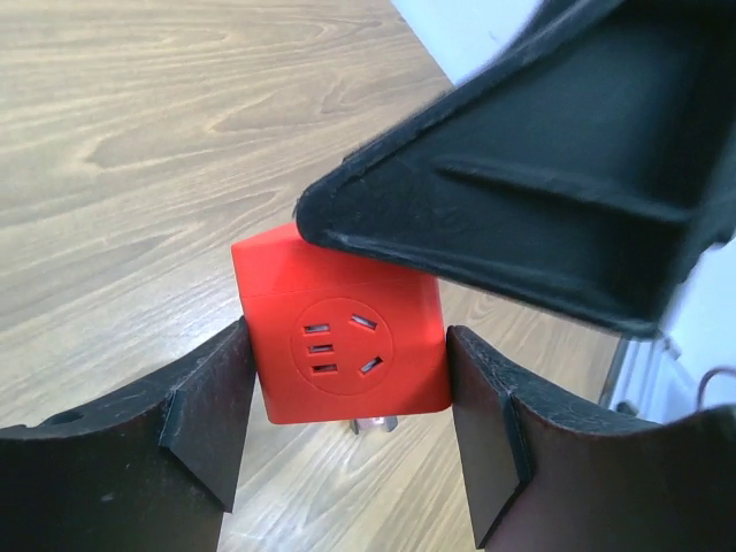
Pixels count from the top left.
* **real distance the surface at (x=469, y=351) to the surface at (x=573, y=424):** 5.1 cm
* **the surface at (x=83, y=327) depth from viewpoint:** 25.9 cm
* **the surface at (x=395, y=303) distance from viewpoint:** 12.7 cm
* **more distant of the surface at (x=23, y=59) / the surface at (x=469, y=351):** the surface at (x=23, y=59)
